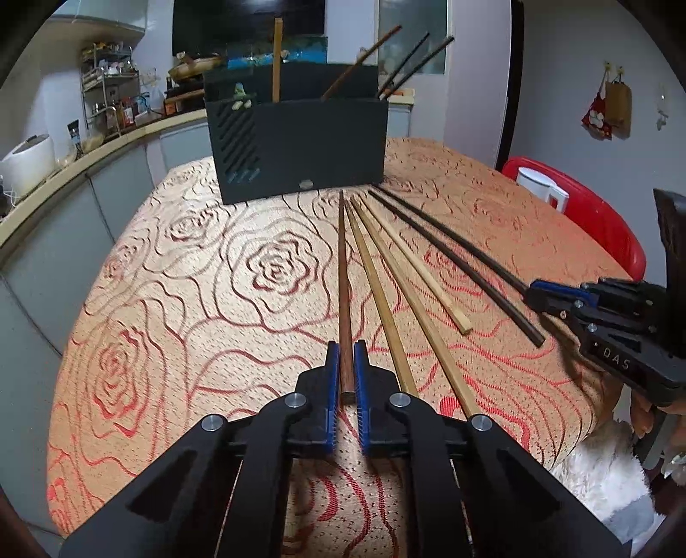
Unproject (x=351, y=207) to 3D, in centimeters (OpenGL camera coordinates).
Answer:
(1.0, 8.3, -27.6)

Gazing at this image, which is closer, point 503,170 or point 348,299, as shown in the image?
point 348,299

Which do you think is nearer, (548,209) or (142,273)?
(142,273)

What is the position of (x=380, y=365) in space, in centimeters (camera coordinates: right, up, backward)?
(2.1, -4.4, -13.8)

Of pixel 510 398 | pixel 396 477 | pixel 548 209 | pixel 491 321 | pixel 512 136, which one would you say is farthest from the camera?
pixel 512 136

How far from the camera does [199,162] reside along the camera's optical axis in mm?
464

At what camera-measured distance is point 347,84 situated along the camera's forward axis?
10.29 inches

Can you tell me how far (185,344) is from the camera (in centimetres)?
14.3

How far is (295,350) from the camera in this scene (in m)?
0.145

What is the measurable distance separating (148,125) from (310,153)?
1.034m

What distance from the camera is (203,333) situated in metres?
0.150

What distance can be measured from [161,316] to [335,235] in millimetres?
160

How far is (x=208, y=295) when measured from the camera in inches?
6.89

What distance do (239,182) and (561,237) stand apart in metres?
0.414

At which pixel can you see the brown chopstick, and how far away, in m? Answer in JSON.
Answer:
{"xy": [343, 274], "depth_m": 0.193}

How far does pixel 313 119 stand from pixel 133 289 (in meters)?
0.248

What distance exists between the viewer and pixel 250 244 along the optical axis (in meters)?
0.223

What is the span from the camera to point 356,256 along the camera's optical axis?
21.0cm
